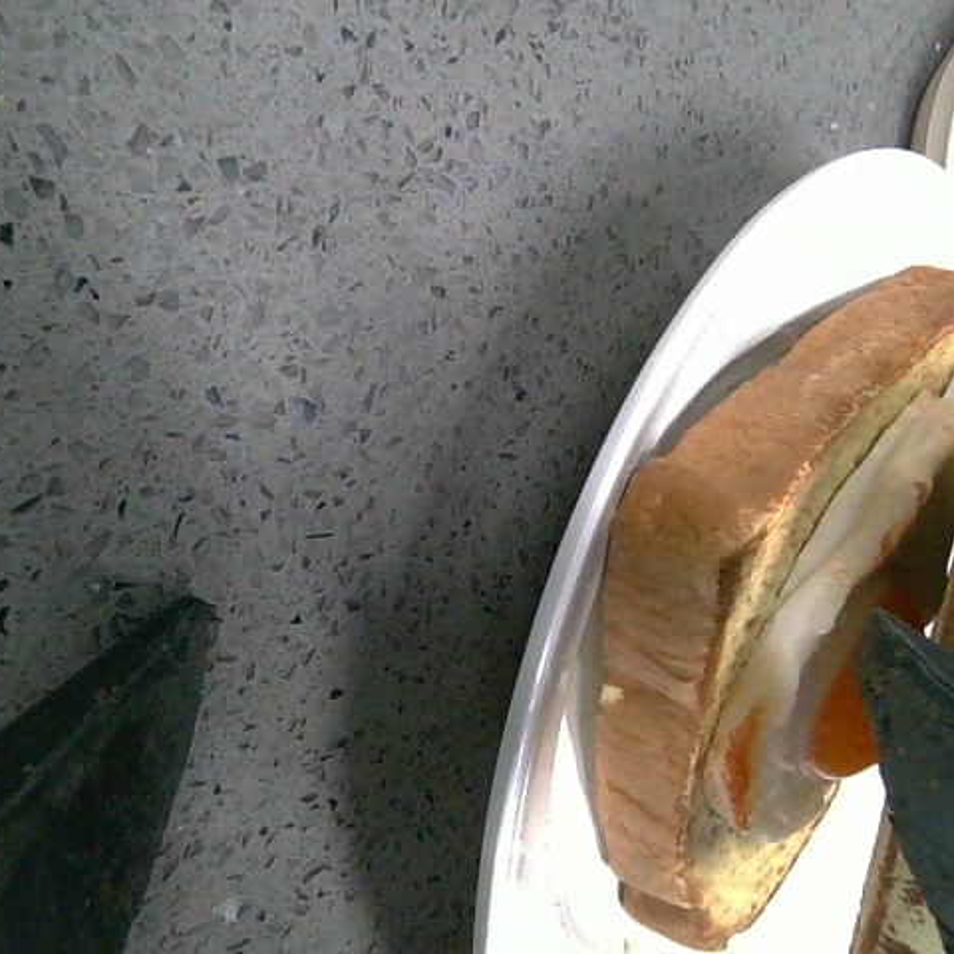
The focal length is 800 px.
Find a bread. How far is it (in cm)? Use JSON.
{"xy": [716, 517], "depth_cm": 10.6}
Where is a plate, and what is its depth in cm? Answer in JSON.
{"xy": [875, 213], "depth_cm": 14.5}
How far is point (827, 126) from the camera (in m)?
0.193
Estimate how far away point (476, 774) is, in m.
0.142
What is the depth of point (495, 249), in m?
0.123
